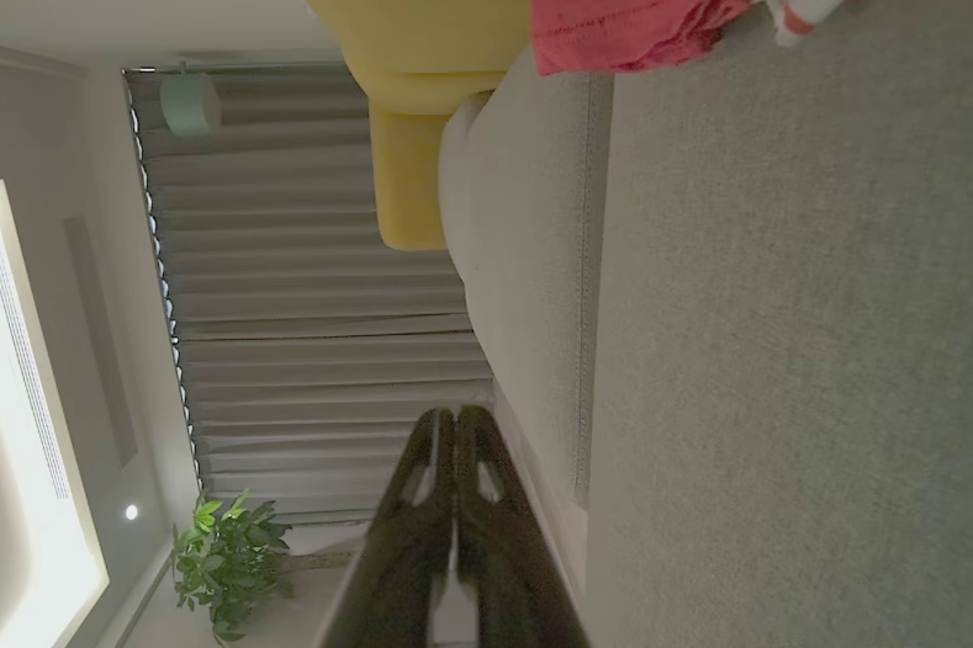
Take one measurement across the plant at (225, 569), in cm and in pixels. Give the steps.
Actual size ≈ 58.5 cm
Opposite edges: (174, 576), (283, 562)
Size in the image = √((283 - 174)² + (576 - 562)²) = 110 px
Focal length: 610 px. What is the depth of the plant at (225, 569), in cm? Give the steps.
Distance from the camera = focal length × actual size / size in the image = 610 × 58.5 / 110 = 324.4 cm
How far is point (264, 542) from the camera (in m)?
3.461
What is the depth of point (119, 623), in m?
3.373
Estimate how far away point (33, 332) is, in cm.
288.2
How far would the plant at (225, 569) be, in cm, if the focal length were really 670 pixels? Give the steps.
Distance from the camera = focal length × actual size / size in the image = 670 × 58.5 / 110 = 356.3 cm
